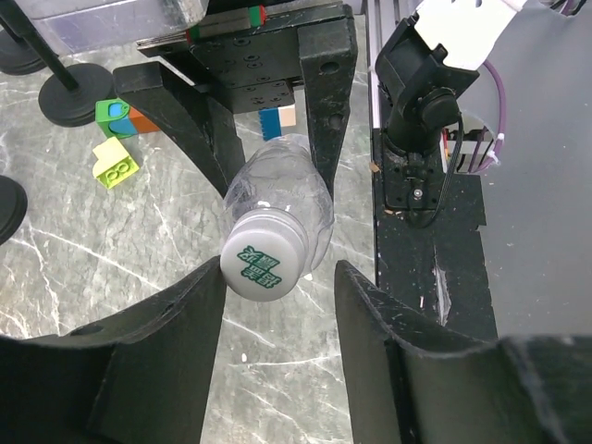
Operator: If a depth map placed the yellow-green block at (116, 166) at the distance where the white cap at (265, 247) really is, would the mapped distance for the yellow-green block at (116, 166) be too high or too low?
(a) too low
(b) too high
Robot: (a)
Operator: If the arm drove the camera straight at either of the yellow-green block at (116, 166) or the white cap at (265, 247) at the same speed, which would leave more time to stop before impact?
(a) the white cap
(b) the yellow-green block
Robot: (b)
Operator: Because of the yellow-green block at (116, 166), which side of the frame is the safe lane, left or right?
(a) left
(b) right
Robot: (b)
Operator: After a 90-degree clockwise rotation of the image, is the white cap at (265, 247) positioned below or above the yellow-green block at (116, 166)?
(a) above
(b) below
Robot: (b)
